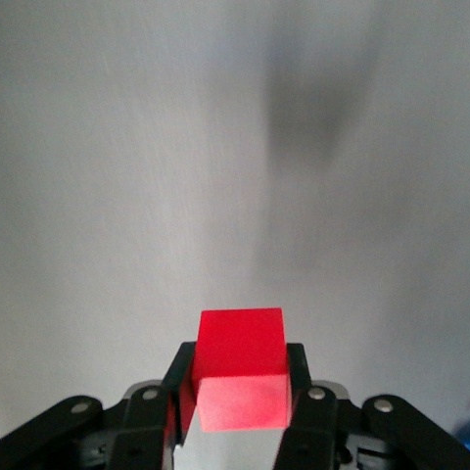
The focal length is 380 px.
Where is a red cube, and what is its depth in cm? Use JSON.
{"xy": [240, 377], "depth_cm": 13.0}
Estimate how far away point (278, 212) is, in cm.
24.4
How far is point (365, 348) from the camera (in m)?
0.316
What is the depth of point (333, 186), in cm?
23.4
